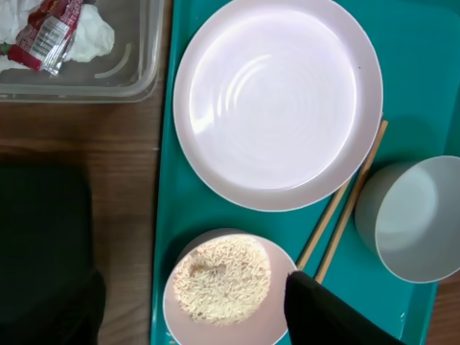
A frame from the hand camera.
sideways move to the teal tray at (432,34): 22.4 centimeters right.
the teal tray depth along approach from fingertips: 24.9 centimeters.
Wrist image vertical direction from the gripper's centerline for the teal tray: Up.
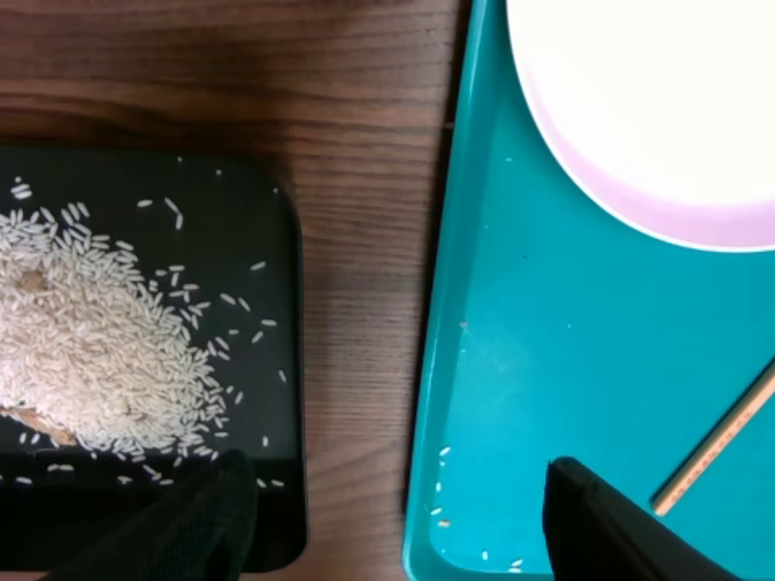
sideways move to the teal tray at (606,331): 9.0 centimeters right.
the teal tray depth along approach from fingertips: 12.8 centimeters.
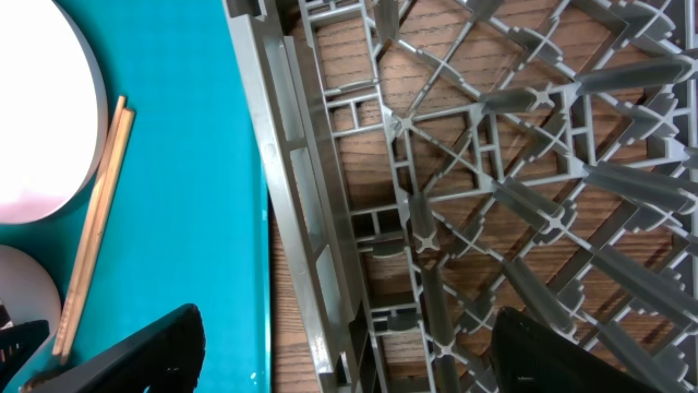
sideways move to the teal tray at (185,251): 12.7 centimeters left.
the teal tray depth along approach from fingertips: 16.2 centimeters.
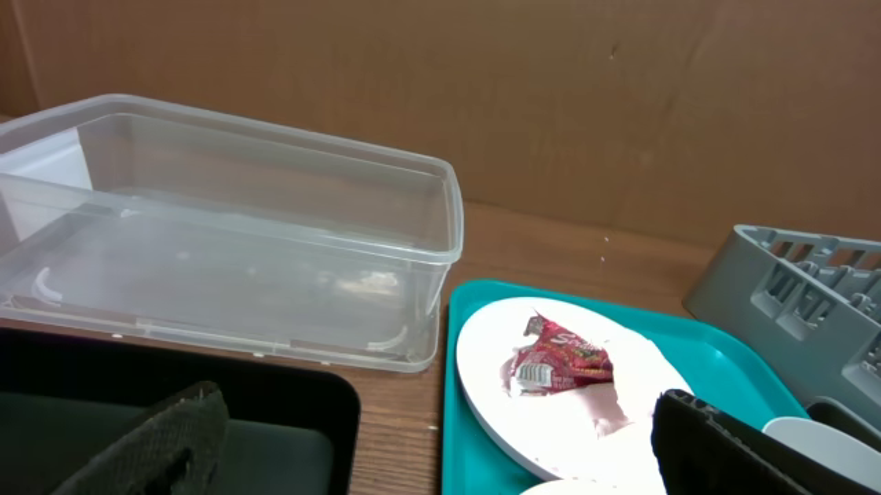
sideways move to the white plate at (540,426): 6.7 centimeters right.
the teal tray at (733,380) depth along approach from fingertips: 23.8 centimeters.
